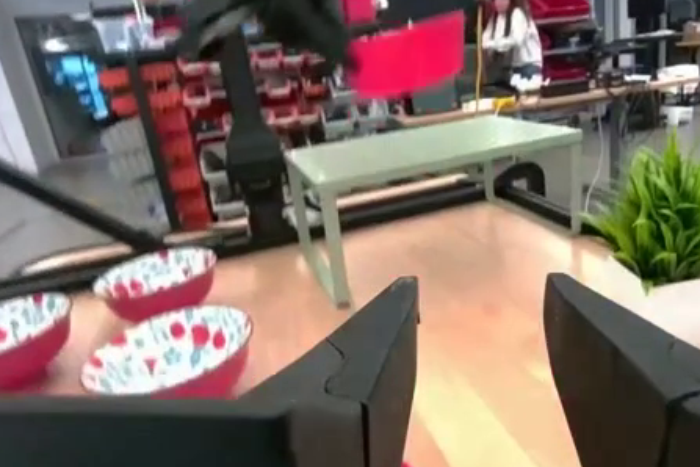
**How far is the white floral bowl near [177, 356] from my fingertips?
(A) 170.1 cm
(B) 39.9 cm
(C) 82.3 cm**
B

